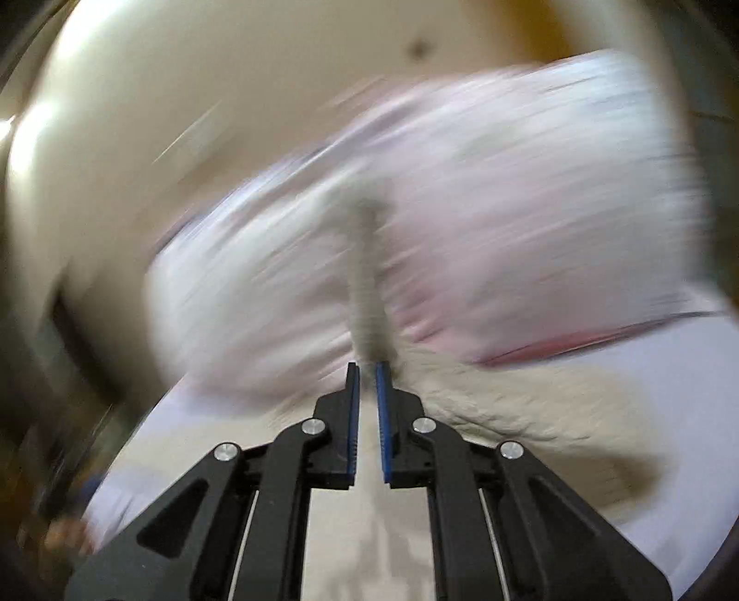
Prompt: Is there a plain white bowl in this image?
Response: Nope.

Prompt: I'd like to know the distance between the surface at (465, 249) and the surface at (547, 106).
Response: 16.3 cm.

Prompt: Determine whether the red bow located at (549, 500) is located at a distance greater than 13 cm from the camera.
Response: I can't see the red bow here.

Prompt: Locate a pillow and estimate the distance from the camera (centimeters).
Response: (508, 208), 22.0 cm

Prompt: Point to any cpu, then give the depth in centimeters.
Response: This photo doesn't show any cpu.

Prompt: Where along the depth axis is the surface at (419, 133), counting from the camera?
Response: 25.3 cm.

